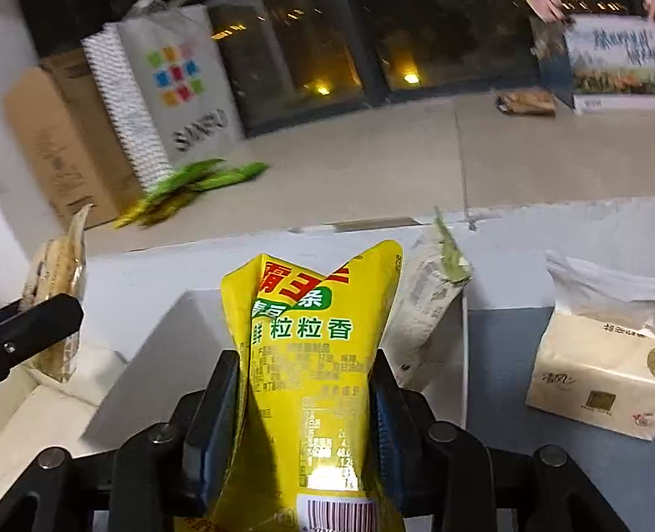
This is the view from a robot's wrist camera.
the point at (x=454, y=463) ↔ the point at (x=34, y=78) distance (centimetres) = 87.2
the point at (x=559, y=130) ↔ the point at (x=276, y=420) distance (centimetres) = 54.7
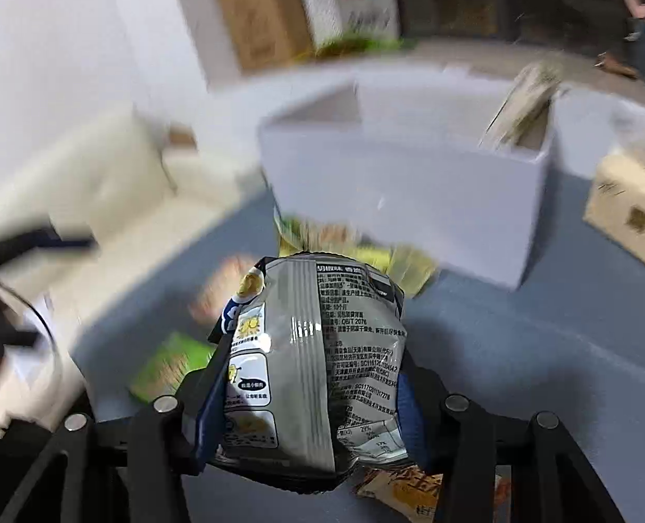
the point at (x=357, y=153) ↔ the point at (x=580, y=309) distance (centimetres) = 23.0
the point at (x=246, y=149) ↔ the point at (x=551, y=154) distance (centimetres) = 80.8
